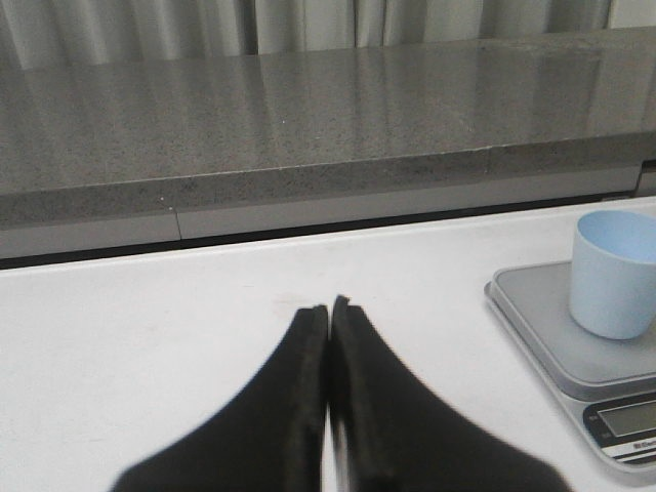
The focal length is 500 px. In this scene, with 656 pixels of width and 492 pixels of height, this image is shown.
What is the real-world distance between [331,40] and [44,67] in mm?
610

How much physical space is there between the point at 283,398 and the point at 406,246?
0.522 metres

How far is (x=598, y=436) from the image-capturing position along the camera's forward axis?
1.117ft

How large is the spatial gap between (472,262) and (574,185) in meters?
0.205

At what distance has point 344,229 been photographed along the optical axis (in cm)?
63.3

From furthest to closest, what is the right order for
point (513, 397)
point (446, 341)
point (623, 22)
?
point (623, 22) → point (446, 341) → point (513, 397)

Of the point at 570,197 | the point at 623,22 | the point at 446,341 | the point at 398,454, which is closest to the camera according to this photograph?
the point at 398,454

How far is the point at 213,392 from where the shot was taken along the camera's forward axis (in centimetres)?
41.7

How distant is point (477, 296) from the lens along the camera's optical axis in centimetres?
50.6

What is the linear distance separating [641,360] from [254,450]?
402 mm

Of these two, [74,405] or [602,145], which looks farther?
[602,145]

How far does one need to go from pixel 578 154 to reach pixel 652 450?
379 millimetres

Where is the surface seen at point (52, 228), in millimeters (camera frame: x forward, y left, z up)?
(576, 314, -5)

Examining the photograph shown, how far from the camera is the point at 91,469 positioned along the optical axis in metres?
0.362

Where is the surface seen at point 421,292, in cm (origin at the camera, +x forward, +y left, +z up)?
(51.6, -9.5, -7.1)

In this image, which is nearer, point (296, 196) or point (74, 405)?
point (74, 405)

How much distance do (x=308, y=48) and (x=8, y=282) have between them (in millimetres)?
788

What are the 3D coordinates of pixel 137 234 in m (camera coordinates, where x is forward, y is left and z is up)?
(0.595, 0.225, -0.013)

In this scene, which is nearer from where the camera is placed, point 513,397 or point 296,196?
point 513,397

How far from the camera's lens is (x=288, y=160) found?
1.920ft

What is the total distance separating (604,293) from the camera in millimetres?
377

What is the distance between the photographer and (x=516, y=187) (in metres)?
0.638

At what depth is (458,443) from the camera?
0.215 ft
